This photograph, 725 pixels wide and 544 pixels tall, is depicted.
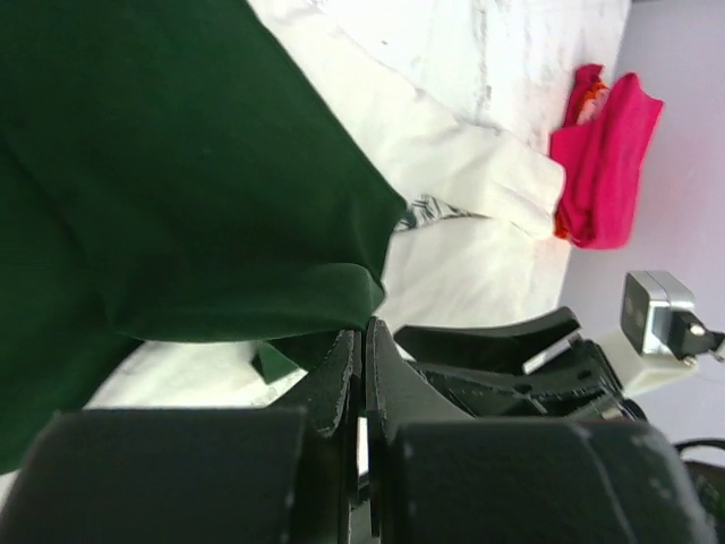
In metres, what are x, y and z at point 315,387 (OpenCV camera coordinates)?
(-0.011, 0.023, 0.090)

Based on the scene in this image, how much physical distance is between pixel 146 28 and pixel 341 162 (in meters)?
0.123

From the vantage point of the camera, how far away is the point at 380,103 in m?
0.285

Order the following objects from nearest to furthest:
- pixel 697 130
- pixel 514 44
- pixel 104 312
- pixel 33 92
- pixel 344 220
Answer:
pixel 33 92, pixel 104 312, pixel 344 220, pixel 514 44, pixel 697 130

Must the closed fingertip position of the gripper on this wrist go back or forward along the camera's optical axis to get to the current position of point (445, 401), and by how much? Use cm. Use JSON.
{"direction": "back", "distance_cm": 6.5}

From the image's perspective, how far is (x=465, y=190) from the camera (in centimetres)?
42.0

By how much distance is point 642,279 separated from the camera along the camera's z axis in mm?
255

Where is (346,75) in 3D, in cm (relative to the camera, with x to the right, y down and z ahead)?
(-1.3, -11.6, 25.8)

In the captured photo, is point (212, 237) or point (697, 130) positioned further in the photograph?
point (697, 130)

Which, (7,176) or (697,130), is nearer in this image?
(7,176)

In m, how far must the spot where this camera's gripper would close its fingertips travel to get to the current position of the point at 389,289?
0.217

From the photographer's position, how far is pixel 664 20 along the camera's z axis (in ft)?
2.428

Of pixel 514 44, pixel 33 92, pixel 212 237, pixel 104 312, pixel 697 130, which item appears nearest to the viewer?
pixel 33 92

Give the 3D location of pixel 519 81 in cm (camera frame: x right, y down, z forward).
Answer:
(16.4, -21.0, 48.0)

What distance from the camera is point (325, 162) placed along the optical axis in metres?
0.268

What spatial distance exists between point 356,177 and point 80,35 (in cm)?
15.8

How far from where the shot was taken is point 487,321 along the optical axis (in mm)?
537

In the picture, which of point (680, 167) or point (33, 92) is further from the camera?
point (680, 167)

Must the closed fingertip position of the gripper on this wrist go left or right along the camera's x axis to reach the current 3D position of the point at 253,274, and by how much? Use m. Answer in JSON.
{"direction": "left", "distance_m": 0.060}

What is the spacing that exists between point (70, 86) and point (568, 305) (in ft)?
2.757

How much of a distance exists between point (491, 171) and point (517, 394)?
262 mm

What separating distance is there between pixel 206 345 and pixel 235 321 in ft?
0.130

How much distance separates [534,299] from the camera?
0.685m

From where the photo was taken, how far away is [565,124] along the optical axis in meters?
0.601

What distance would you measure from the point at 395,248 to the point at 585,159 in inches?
14.66

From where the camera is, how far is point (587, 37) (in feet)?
1.981

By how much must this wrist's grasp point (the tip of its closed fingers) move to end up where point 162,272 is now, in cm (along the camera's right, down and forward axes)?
(-9.6, -1.9, 6.0)
